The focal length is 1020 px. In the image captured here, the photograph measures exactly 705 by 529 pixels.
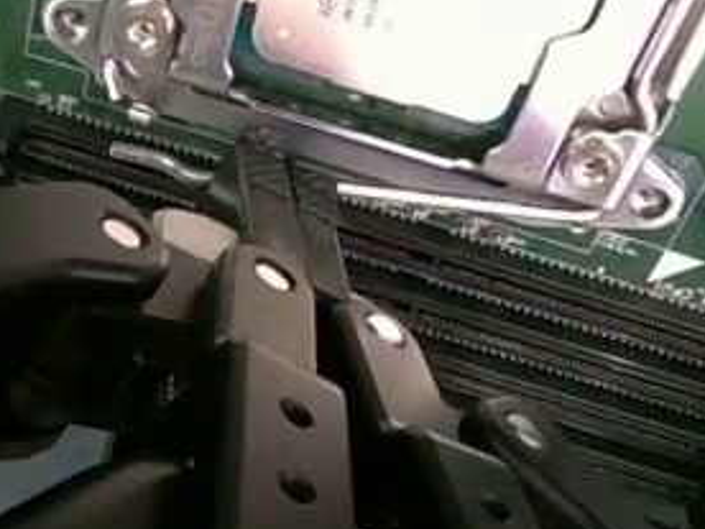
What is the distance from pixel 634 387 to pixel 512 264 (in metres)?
0.032

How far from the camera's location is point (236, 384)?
0.091 m

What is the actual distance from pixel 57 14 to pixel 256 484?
0.101m

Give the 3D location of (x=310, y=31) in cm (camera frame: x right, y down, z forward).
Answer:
(-0.6, -3.3, 14.6)

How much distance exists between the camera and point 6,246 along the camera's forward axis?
9.5cm

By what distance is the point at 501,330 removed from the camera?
17.8 cm

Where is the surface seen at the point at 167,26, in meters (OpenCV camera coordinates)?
(-0.027, -0.035, 0.148)

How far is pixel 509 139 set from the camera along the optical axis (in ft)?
0.503

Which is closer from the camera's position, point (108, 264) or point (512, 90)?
point (108, 264)

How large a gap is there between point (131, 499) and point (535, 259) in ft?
0.345

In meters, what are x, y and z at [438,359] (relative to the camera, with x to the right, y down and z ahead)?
(0.014, 0.017, 0.182)

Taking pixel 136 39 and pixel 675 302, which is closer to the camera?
pixel 136 39

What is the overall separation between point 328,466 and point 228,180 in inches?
2.72

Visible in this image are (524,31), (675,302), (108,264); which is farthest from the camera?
(675,302)

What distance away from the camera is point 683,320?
0.176 metres

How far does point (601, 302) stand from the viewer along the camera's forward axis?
174mm

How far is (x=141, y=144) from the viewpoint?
165 millimetres

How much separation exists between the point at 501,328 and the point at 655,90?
0.156 ft

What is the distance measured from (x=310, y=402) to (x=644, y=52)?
0.263 ft

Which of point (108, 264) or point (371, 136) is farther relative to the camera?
point (371, 136)

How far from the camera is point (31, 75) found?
16.1cm

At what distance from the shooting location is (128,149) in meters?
0.163

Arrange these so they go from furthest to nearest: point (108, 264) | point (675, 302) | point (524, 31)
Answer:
1. point (675, 302)
2. point (524, 31)
3. point (108, 264)
